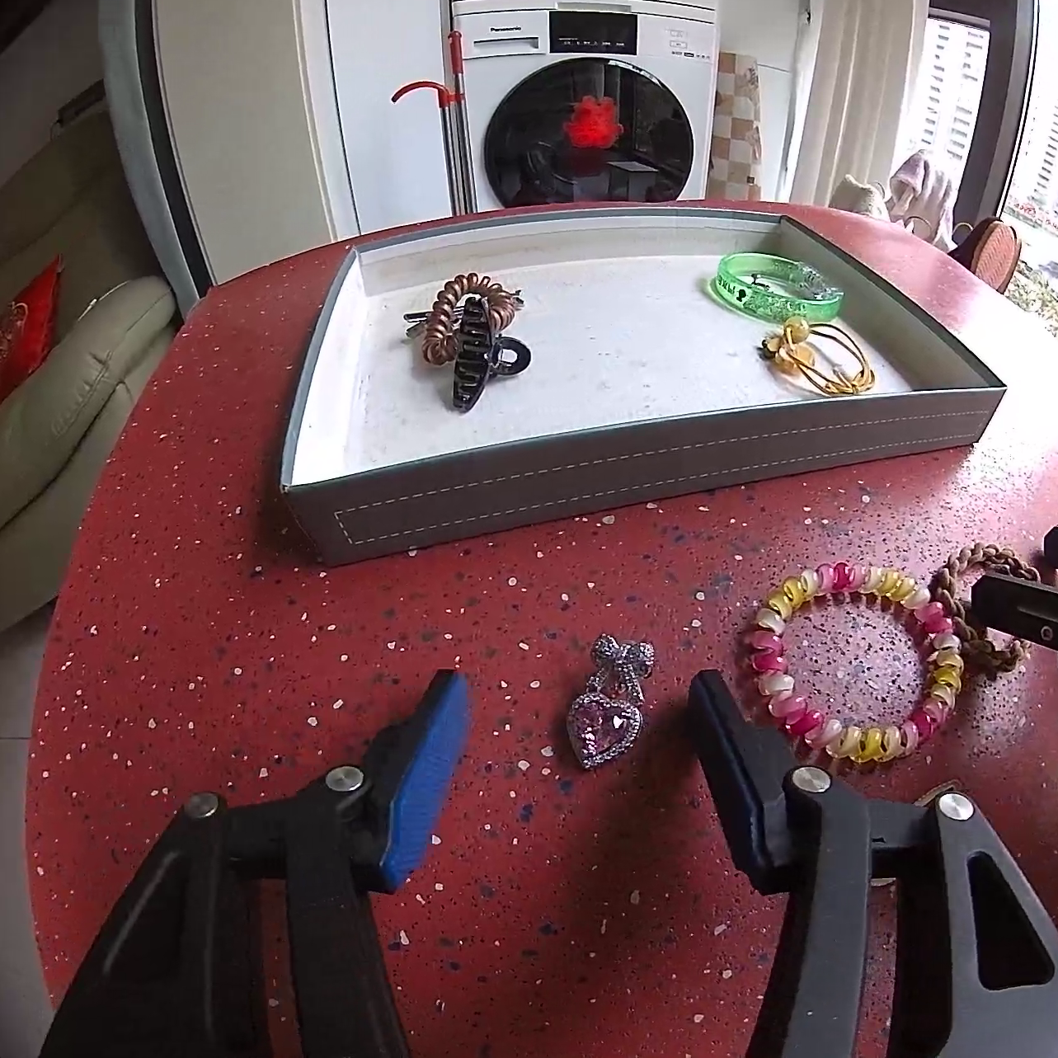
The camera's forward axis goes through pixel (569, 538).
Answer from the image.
Q1. The camera defines the axes x right, y down, z forward. What's the position of the purple heart brooch relative to it in mm?
A1. (7, 40, 115)

